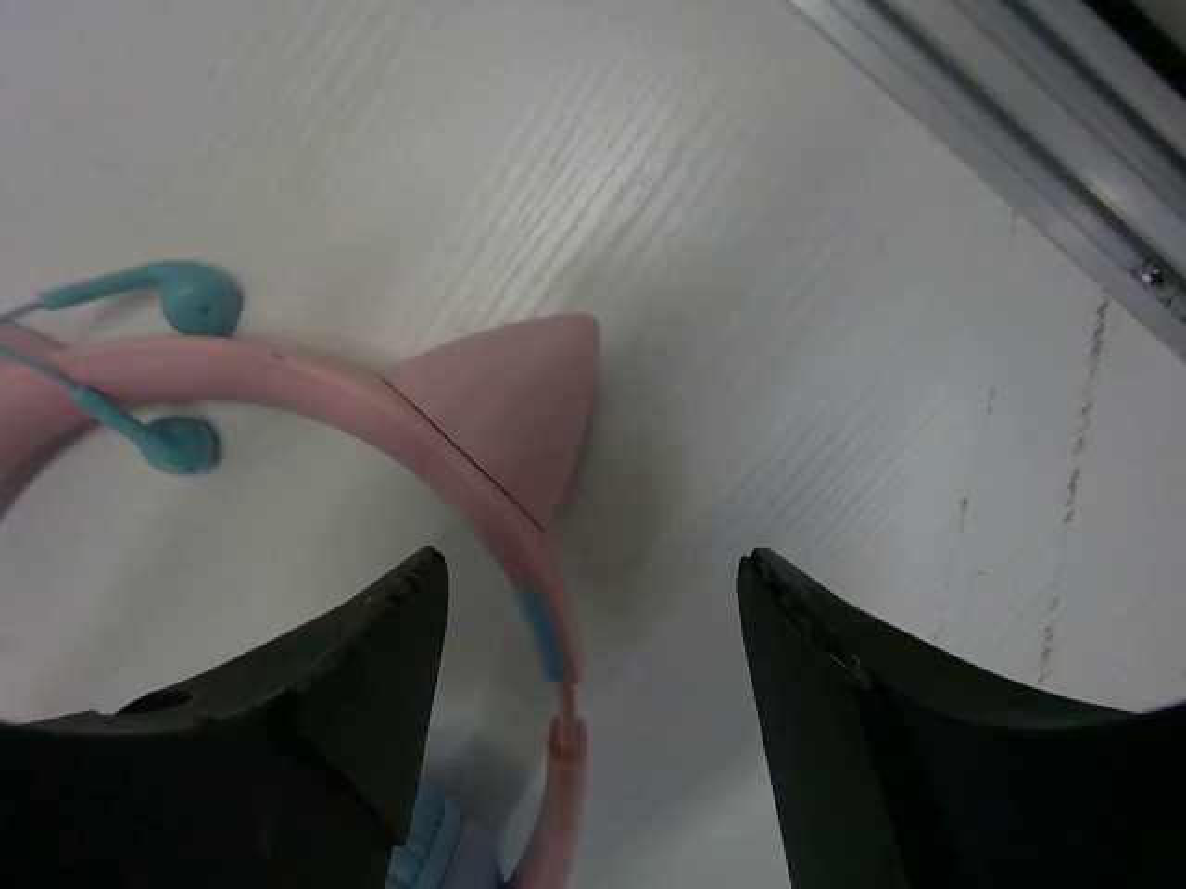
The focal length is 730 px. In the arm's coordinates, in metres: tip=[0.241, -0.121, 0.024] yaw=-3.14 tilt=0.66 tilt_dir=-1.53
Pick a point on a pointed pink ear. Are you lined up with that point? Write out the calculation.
Pointed pink ear: at (504, 389)
Spot straight below the gripper: (596, 517)
Gap right in the image ≈ -0.022 m
Gap up in the image ≈ 0.032 m
Image right, in the arm's axes = (cos(yaw), sin(yaw)) = (cos(-3.14), sin(-3.14)) = (-1.000, -0.002)
Image up, in the arm's axes = (-sin(yaw), cos(yaw)) = (0.002, -1.000)
Move = gap right × image right + gap up × image up = -0.022 × (-1.000, -0.002) + 0.032 × (0.002, -1.000) = (0.022, -0.032) m
Target = tip + move = (0.241, -0.121) + (0.022, -0.032) = (0.263, -0.153) m
Length of the move = √(0.022² + (-0.032)²) = 0.039 m
Lined up (within 0.02 m)? 0.039 ≥ 0.02, so no
